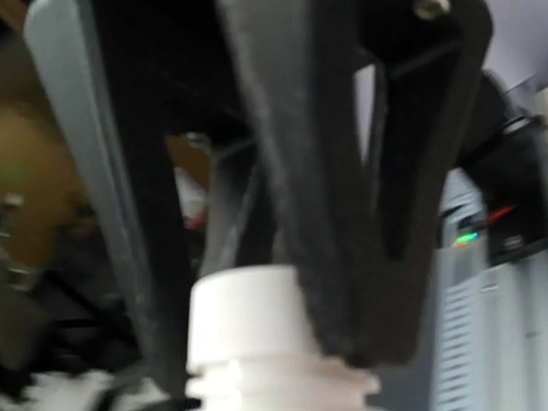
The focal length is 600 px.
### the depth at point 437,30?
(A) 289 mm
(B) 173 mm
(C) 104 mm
(C)

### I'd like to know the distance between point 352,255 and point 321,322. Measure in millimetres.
9 mm

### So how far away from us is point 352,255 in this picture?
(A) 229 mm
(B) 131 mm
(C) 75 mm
(C)

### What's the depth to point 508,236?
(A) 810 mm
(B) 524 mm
(B)

